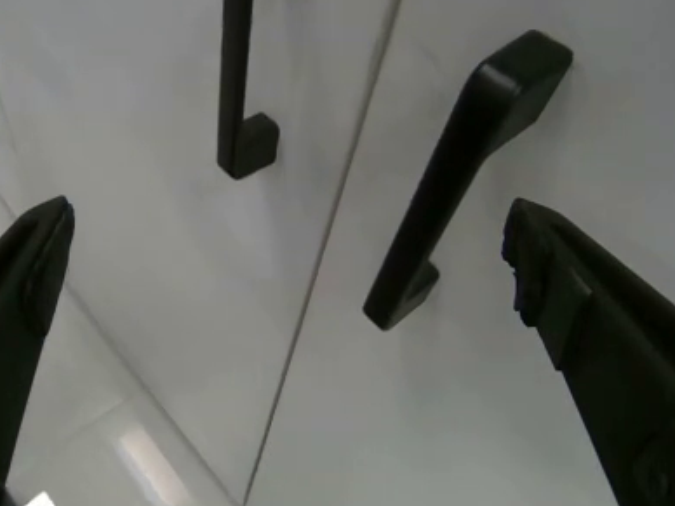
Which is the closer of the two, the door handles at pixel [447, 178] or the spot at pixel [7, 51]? The door handles at pixel [447, 178] is closest.
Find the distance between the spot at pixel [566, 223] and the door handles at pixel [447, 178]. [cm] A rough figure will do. I'd say 3 cm.
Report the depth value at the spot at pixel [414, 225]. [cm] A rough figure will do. 15 cm.
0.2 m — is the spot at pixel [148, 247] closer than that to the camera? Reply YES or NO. NO
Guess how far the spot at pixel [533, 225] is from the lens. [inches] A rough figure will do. It's roughly 5 in from the lens.
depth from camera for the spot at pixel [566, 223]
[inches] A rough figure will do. Looks like 5 in.
